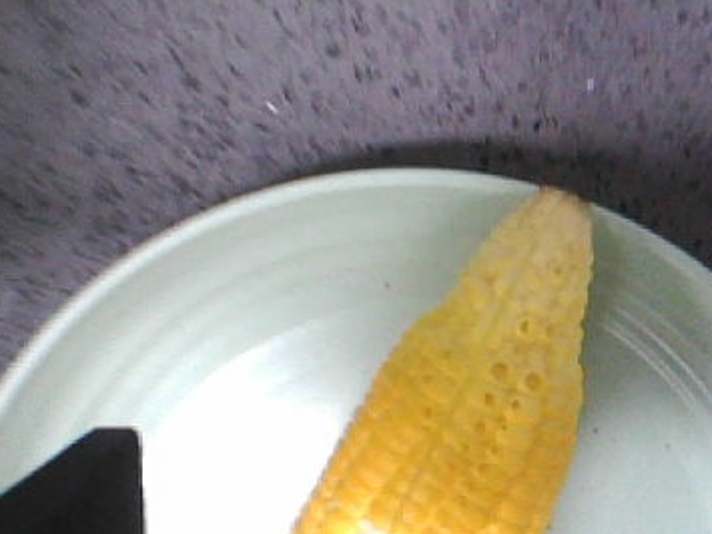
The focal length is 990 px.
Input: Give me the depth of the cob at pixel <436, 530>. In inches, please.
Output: 6.4 inches.
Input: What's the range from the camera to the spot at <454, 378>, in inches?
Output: 6.5 inches.
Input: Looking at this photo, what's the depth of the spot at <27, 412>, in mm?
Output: 196 millimetres.
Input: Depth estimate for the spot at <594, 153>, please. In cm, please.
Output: 20.8 centimetres.
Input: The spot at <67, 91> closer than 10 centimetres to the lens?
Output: No.
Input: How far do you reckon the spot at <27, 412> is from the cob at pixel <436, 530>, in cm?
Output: 8.3 centimetres.
